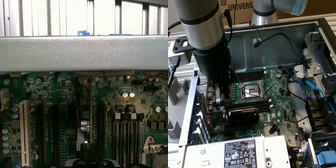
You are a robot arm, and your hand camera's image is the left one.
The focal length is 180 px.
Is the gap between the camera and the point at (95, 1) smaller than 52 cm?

yep

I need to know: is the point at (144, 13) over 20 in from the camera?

nope

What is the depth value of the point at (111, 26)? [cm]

roughly 25.0 cm

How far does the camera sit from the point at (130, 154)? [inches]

roughly 9.9 in

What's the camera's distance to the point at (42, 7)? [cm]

roughly 24.0 cm

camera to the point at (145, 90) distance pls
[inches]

roughly 9.6 in

